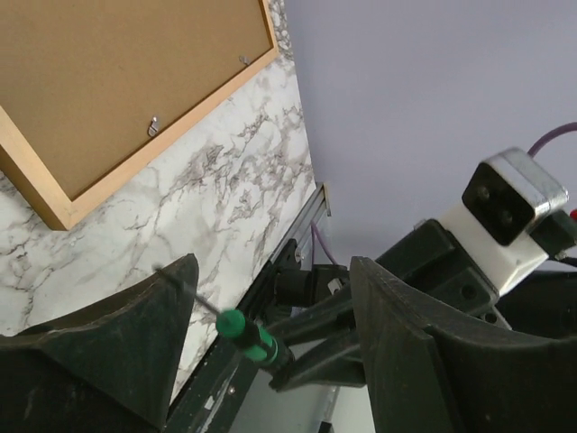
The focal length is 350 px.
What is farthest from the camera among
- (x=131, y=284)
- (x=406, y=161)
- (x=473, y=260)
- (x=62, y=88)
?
(x=406, y=161)

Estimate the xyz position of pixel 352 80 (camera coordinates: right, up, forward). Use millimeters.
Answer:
(118, 265, 667)

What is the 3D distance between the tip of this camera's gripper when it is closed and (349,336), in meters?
0.066

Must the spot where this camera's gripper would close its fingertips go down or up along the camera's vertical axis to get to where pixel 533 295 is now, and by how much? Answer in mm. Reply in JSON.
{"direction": "down", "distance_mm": 32}

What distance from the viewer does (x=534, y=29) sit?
1.733ft

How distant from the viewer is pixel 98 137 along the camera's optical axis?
27.9 centimetres

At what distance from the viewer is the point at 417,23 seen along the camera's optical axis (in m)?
0.582

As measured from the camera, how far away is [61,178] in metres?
0.253

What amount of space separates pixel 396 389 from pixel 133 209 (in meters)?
0.302

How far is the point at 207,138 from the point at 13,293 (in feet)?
0.846

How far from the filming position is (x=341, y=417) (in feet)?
2.861

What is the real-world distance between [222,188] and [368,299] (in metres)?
0.369

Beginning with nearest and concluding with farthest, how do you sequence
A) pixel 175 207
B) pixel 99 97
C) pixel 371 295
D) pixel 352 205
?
pixel 371 295 < pixel 99 97 < pixel 175 207 < pixel 352 205

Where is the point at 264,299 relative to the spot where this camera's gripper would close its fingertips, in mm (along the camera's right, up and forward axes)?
(-35, -106, 408)

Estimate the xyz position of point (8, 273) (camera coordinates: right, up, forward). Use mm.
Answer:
(-190, -36, 235)

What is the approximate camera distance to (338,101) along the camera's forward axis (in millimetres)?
697

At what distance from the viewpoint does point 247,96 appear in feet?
1.679

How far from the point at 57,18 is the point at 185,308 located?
0.247 metres

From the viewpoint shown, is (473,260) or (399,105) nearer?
(473,260)

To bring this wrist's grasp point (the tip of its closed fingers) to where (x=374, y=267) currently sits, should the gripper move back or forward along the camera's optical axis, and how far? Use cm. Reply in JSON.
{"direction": "back", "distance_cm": 2.4}

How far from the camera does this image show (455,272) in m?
0.197

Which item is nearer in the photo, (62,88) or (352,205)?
(62,88)

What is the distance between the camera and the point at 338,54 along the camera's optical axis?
0.651m

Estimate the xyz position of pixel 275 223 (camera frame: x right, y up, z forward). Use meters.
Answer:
(-0.027, -0.004, 0.609)

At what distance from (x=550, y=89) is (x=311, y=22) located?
1.361 ft

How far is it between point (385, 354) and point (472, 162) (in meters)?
0.667
